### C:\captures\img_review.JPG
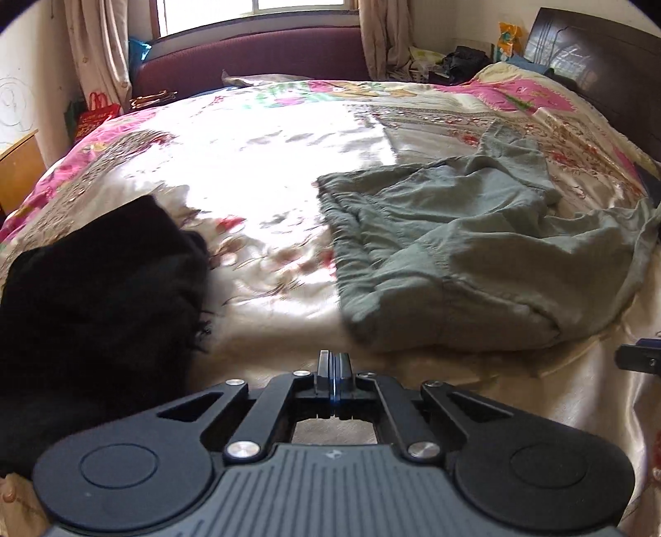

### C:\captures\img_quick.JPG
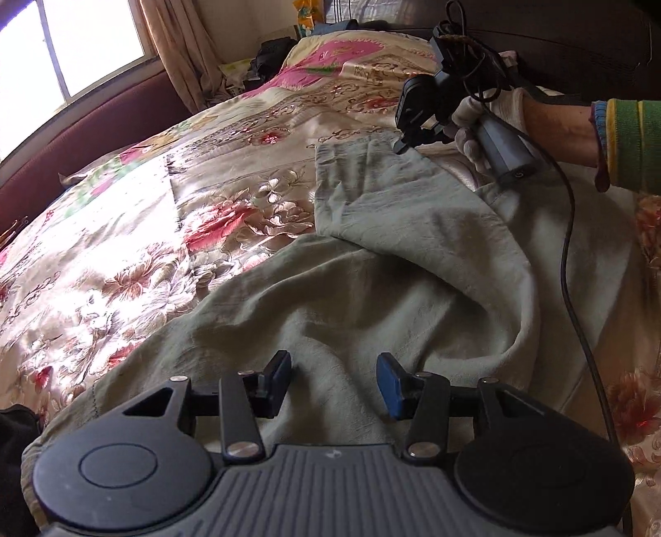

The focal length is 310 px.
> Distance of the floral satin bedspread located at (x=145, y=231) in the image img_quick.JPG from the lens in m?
0.368 m
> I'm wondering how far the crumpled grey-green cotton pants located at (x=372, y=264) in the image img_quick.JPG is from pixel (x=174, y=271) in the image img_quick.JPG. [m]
0.210 m
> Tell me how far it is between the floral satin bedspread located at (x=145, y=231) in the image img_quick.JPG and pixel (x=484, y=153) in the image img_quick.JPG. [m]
0.423 m
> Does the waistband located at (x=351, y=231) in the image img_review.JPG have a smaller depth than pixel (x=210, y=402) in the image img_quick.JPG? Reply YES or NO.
NO
